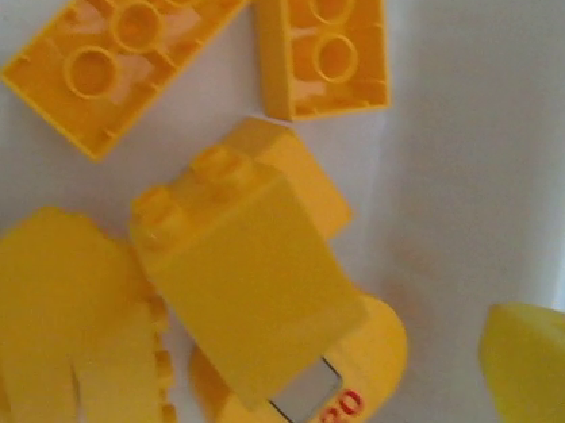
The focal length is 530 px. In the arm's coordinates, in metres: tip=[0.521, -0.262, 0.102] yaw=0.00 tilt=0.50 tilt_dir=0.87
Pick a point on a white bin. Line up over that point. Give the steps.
White bin: pixel (498, 10)
Spot straight below the gripper: (213, 320)
Gap right in the image: about 0.091 m
Gap up in the image: about 0.064 m
Image right, in the arm's axes = (cos(yaw), sin(yaw)) = (cos(0.00), sin(0.00)) = (1.000, 0.000)
Image up, in the arm's axes = (-sin(yaw), cos(yaw)) = (0.000, 1.000)
Move = gap right * image right + gap up * image up = 0.091 * (1.000, 0.000) + 0.064 * (0.000, 1.000) = (0.091, 0.064) m
Target = tip + move = (0.521, -0.262) + (0.091, 0.064) = (0.612, -0.198) m
Distance to move = sqrt(0.091^2 + 0.064^2) = 0.111 m
Lined up before the move (within 0.02 m)? 0.111 >= 0.02, so no
